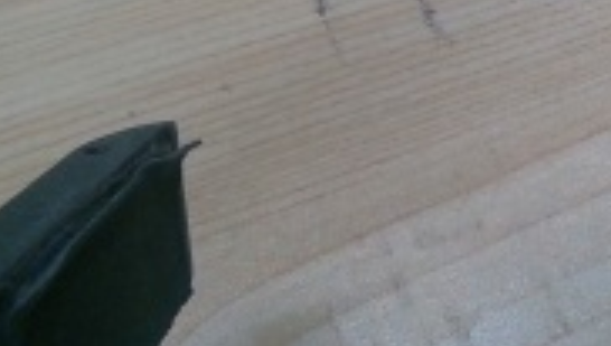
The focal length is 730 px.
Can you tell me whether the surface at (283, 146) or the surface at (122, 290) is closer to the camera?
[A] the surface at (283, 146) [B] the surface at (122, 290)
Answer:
B
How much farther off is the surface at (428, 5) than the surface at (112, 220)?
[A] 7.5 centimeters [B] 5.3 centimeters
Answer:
A
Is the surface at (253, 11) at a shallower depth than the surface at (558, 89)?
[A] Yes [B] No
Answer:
B
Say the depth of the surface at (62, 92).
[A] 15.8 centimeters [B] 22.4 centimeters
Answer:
A
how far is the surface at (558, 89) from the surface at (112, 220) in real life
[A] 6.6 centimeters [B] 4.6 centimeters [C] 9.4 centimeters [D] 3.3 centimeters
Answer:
C
